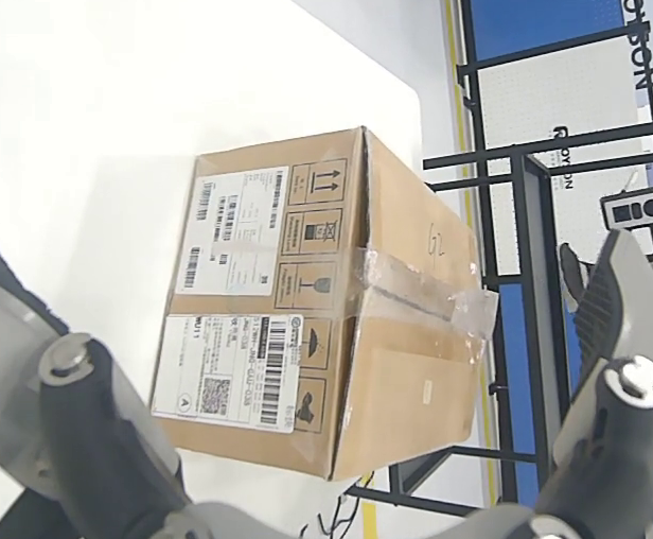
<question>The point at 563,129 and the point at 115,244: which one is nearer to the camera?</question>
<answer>the point at 115,244</answer>
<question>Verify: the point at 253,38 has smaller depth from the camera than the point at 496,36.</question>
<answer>yes</answer>
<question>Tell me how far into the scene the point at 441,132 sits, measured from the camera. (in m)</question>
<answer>about 2.85 meters</answer>
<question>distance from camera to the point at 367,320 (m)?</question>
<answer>about 0.34 meters</answer>
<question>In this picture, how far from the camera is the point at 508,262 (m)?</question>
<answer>about 3.28 meters</answer>
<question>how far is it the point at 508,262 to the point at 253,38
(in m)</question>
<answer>about 3.06 meters</answer>
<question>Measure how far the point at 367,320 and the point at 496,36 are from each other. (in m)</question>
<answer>about 3.41 meters</answer>
